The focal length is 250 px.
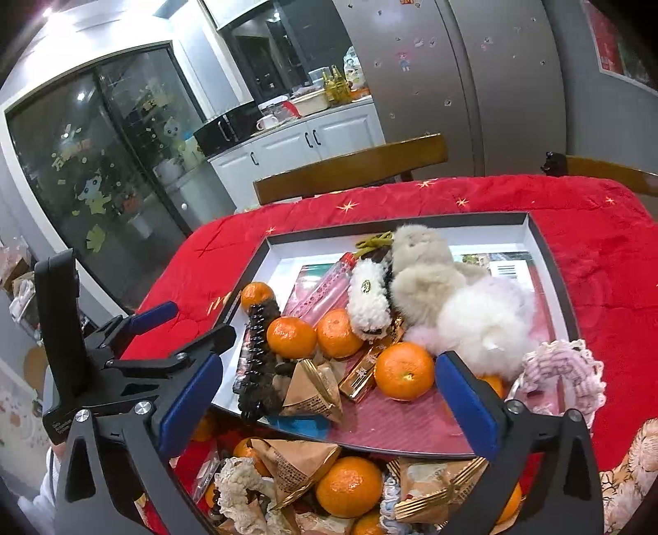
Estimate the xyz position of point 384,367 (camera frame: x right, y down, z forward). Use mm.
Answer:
(36, 56, 152)

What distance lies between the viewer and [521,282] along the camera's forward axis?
0.587 feet

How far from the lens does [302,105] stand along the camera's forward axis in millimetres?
1323

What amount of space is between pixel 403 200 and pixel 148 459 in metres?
0.37

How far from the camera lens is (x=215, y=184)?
6.329 feet

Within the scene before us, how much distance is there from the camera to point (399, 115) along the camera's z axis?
86.2 cm

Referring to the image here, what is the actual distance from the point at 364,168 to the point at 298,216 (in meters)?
0.28

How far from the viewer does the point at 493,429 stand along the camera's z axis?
5.5 centimetres

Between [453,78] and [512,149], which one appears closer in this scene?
[453,78]

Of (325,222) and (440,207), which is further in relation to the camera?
(325,222)

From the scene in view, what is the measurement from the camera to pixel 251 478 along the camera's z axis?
0.334 feet

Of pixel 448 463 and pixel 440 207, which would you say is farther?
pixel 440 207

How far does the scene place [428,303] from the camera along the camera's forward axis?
153 mm

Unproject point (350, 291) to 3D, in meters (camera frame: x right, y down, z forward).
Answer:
(0.016, 0.009, 0.189)

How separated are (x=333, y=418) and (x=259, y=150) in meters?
1.77

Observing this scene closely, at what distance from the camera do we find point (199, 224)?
5.935 feet

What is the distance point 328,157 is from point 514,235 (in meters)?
1.48
